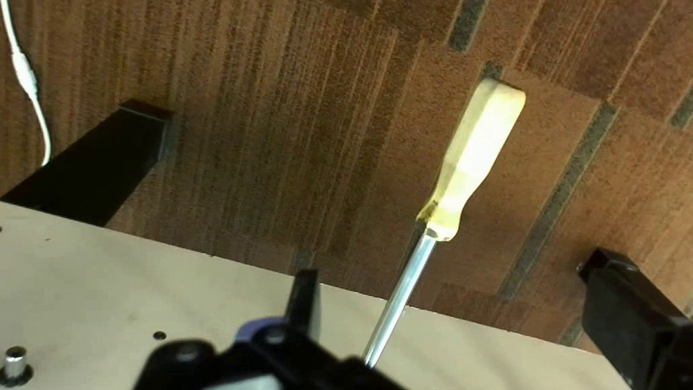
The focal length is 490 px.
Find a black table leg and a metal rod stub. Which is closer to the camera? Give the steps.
Black table leg: pixel (93, 162), depth ≈ 85.7 cm
Metal rod stub: pixel (15, 365), depth ≈ 41.7 cm
Comparison: 41.7 < 85.7
Answer: metal rod stub
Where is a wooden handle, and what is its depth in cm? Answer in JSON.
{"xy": [475, 153], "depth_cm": 34.7}
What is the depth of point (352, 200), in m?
1.27
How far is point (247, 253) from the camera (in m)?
1.31
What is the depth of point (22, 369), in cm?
42.9
